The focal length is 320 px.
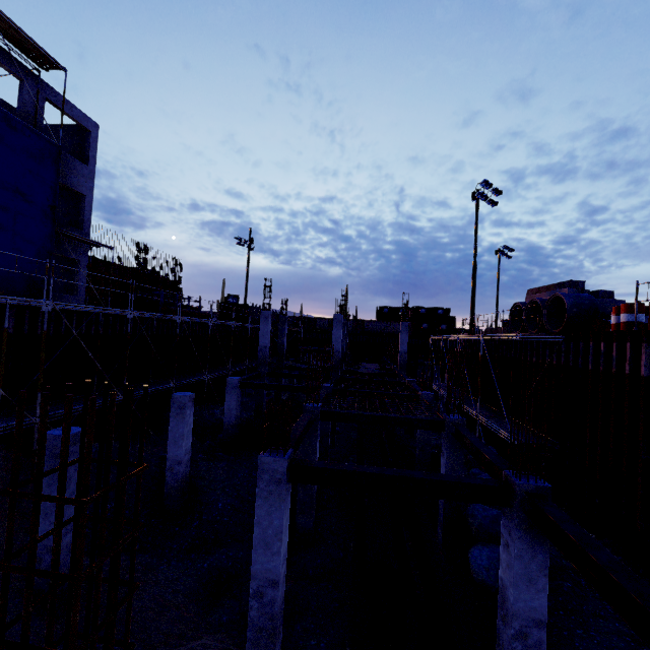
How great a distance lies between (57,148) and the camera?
52.9 ft

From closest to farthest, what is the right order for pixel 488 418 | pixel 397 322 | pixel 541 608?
pixel 541 608
pixel 488 418
pixel 397 322

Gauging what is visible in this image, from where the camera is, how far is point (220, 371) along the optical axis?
85.8ft

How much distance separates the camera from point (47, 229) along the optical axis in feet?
52.0

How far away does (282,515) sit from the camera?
6562 millimetres

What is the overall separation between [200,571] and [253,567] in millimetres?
4678

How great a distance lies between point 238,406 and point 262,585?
11387 mm

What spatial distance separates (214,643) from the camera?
23.7 feet

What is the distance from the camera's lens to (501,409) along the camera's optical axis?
56.9 feet

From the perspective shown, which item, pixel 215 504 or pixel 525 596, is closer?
pixel 525 596

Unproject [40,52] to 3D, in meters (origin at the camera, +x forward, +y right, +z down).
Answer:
(15.53, -13.61, -13.03)

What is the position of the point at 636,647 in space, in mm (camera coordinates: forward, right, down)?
(6664, 6383, 6612)

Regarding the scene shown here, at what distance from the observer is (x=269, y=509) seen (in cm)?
660

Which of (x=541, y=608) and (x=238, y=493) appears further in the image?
(x=238, y=493)

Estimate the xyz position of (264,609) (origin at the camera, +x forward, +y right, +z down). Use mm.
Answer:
(6531, -1214, 5725)

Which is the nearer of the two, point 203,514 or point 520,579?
point 520,579

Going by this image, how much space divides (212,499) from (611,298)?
23.2 meters

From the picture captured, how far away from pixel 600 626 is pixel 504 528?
362 cm

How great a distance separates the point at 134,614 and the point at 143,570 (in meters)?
1.85

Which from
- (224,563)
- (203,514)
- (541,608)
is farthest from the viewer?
(203,514)

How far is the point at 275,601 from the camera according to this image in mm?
6512

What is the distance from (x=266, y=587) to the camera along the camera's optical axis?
6543mm

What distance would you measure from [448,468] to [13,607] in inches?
451
